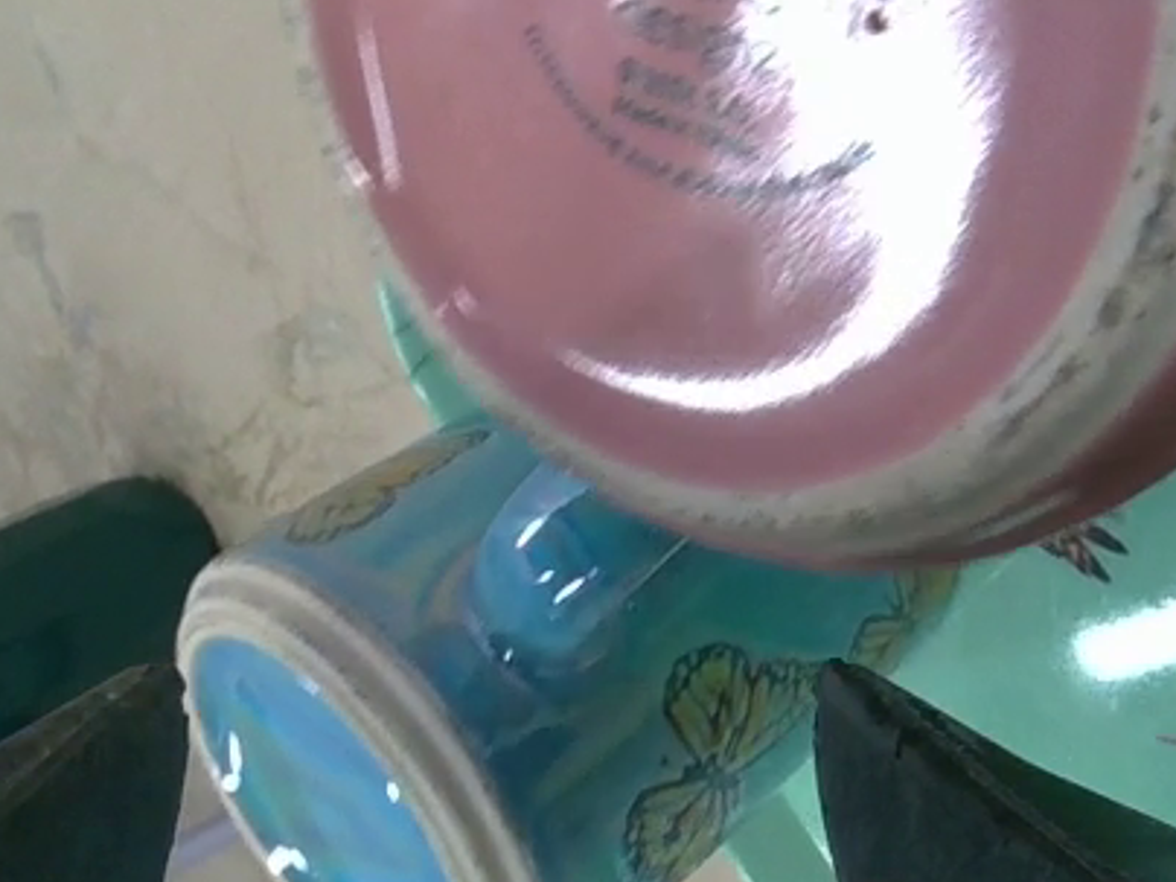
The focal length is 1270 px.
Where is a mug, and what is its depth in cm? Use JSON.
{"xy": [502, 682], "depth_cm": 16.2}
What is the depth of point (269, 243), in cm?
34.8
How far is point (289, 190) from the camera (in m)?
0.330
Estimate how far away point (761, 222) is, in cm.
8.3
